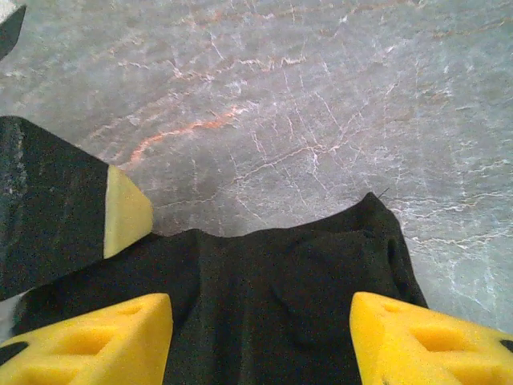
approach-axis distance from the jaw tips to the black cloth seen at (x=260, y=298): 0.043 meters
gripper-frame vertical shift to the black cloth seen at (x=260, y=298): down by 0.039 meters
